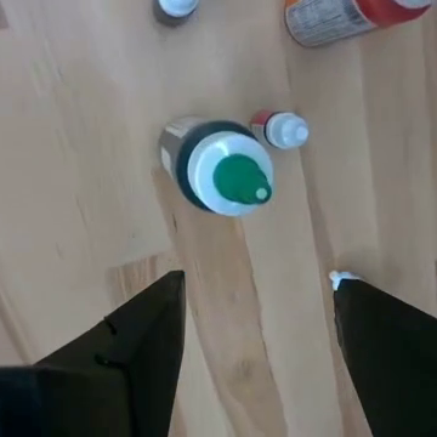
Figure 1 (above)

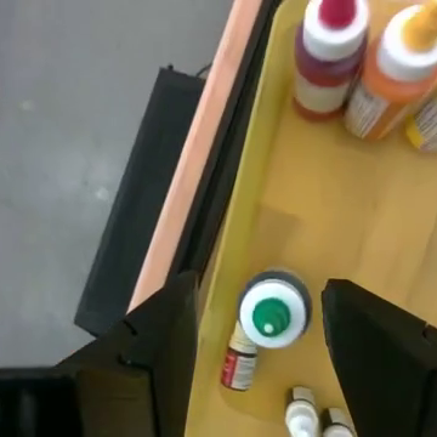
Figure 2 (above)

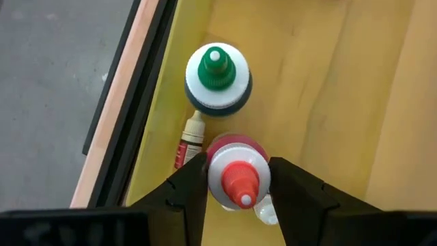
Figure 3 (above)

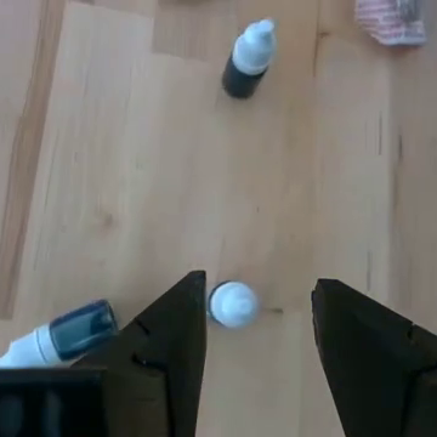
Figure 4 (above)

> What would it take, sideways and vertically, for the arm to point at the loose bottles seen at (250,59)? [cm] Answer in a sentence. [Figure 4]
To point right at the loose bottles seen at (250,59), I need to shift 0.1 centimeters left and 6.4 centimeters up.
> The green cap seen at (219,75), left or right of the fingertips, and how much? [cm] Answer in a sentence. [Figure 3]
Laterally, the green cap seen at (219,75) lies away from the gripper tips by 1.1 centimeters left.
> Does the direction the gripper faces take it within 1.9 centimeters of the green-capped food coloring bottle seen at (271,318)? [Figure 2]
No.
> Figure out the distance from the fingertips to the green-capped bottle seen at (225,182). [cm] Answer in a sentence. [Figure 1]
From the fingertips, the distance to the green-capped bottle seen at (225,182) comes to 3.6 centimeters.
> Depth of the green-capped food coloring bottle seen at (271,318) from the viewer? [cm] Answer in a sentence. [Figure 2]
The green-capped food coloring bottle seen at (271,318) has a depth from the camera of 15.7 centimeters.
